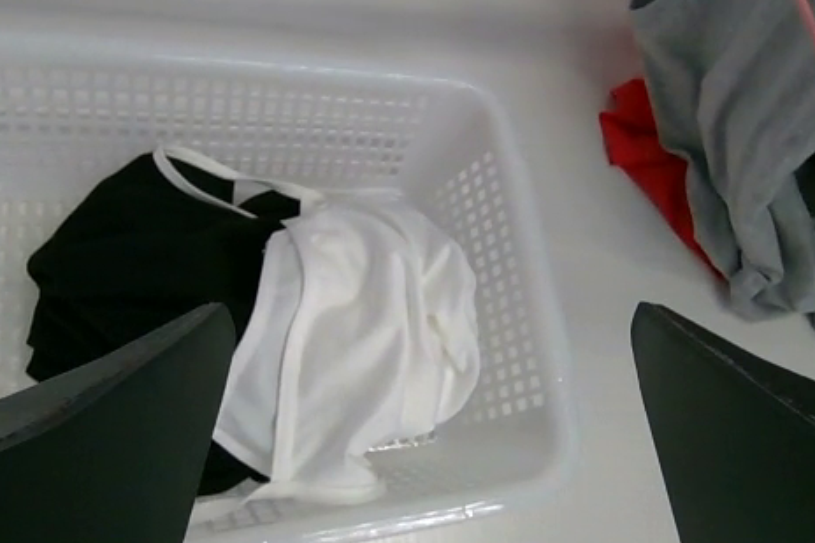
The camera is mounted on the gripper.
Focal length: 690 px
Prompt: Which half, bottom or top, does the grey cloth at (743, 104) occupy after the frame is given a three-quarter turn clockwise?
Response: Top

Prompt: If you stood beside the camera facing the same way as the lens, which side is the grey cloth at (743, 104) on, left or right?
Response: Right

